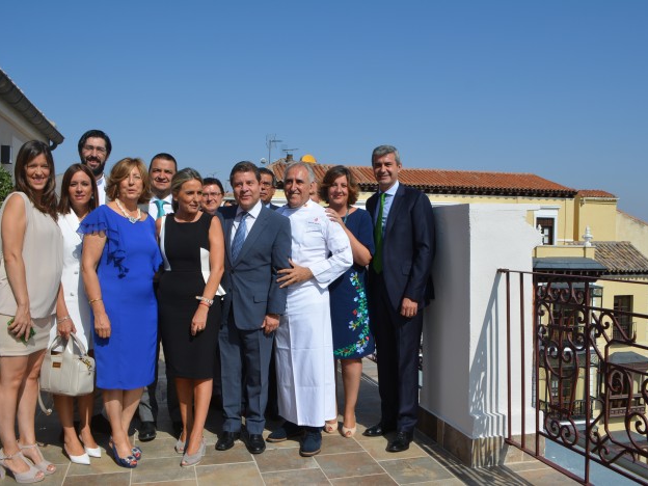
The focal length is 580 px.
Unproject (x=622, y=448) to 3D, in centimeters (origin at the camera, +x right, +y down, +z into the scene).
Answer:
(146, 100, 285)

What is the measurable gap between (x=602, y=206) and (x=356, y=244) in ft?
124

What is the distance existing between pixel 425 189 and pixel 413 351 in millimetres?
30172

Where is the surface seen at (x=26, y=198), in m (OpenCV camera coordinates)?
(-1.69, -0.25, 3.33)

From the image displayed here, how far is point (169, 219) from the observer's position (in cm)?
369

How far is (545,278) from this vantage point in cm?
322

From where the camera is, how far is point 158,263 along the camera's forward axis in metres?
3.65

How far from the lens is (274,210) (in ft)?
13.7

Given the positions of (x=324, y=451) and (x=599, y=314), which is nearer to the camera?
(x=599, y=314)

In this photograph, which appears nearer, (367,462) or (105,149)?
(367,462)

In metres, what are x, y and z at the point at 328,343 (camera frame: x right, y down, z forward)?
(0.03, 0.68, 3.95)

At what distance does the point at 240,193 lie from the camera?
3782 millimetres

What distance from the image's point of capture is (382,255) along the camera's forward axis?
4.01 m

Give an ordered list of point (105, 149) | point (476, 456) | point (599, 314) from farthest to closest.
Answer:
point (105, 149) → point (476, 456) → point (599, 314)

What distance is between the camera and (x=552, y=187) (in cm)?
3795

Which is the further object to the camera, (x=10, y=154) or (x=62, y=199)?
(x=10, y=154)

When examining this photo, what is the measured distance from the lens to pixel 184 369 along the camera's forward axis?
11.9 feet

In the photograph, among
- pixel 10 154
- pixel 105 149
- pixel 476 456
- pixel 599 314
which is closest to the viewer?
pixel 599 314

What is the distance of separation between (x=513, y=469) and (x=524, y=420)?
31 centimetres

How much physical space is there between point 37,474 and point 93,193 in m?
1.71

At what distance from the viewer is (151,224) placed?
370cm

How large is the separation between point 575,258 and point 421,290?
29.5m

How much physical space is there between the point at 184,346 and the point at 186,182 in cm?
102
